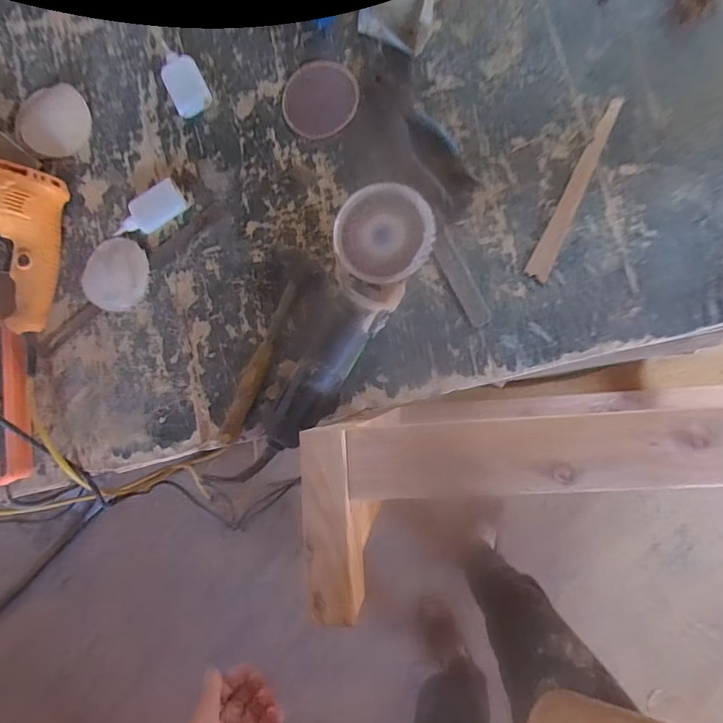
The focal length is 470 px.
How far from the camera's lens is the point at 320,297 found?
1.788 ft

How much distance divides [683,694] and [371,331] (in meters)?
1.200

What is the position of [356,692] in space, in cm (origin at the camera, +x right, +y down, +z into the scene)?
(-1.2, 82.8, 117.4)

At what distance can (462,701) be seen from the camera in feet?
2.404

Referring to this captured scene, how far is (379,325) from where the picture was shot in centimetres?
51.2

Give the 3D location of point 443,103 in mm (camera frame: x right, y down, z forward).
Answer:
(95, -302, 547)

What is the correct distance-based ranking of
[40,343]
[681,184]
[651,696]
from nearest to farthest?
[681,184] < [40,343] < [651,696]

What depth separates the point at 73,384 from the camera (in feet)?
1.983

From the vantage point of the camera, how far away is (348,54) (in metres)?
0.575

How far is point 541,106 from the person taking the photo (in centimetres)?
53.6

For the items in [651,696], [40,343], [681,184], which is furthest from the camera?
[651,696]

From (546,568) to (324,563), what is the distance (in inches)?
35.30

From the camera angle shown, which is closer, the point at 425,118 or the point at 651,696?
the point at 425,118

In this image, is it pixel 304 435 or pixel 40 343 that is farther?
pixel 40 343

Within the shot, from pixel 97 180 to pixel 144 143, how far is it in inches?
3.16

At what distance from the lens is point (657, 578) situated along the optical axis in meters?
1.090

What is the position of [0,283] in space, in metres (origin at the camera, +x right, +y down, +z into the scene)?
(-0.494, -0.107, 0.642)

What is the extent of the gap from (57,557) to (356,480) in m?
1.327

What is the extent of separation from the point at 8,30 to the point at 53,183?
0.864ft

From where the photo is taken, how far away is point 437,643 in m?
1.140

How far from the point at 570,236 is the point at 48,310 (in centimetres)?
63.9

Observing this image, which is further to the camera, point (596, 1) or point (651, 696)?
point (651, 696)

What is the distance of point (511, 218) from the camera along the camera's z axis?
531 mm
